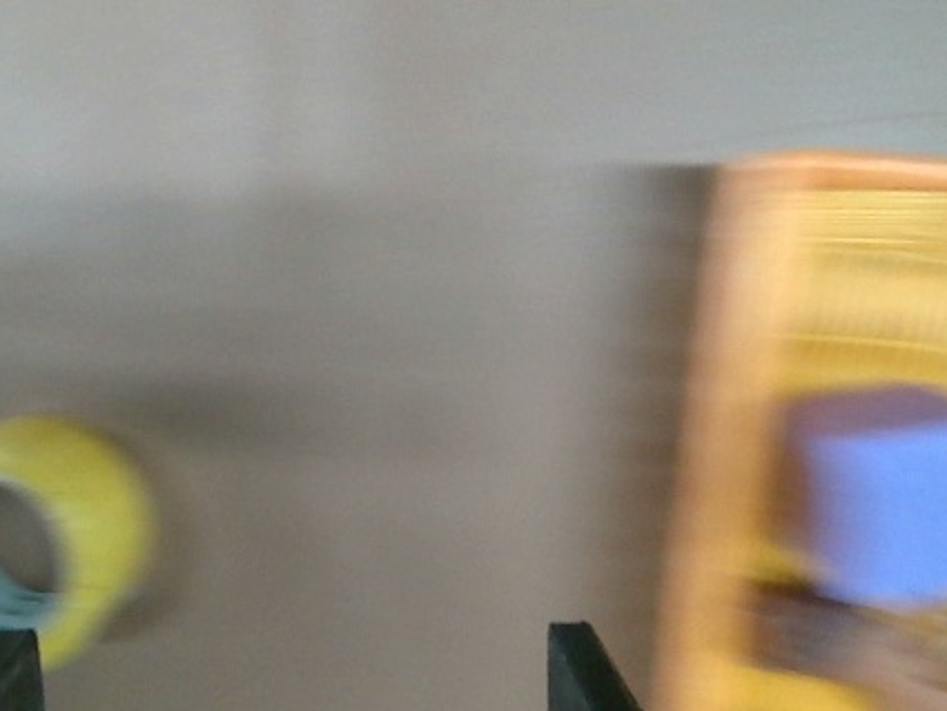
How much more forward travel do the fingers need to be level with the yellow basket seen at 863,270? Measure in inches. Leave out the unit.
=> 7.1
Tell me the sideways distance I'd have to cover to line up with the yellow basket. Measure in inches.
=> 8.4 to the right
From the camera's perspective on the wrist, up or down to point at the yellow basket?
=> up
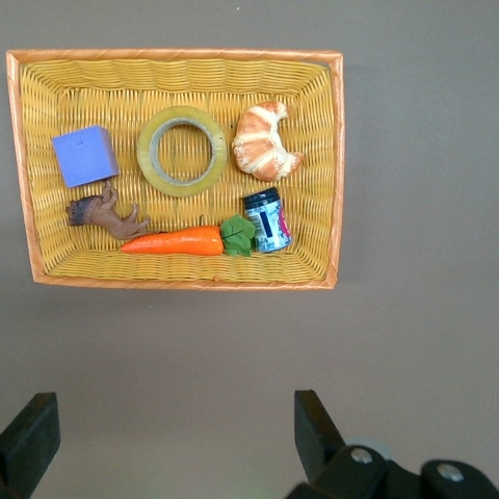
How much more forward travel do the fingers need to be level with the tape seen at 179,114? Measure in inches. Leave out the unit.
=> 14.1
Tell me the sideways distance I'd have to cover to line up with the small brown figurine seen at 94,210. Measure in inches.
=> 5.1 to the left
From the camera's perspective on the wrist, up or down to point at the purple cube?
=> up
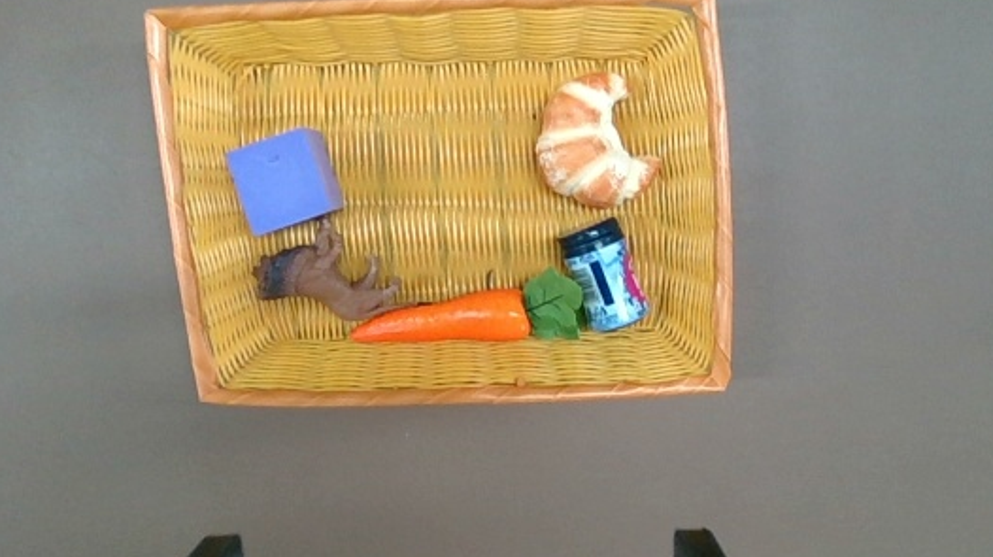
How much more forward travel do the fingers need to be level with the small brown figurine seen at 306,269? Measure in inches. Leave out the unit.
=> 15.3
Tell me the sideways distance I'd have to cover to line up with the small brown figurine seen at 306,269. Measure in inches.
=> 5.4 to the left
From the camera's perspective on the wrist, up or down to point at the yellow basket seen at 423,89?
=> up
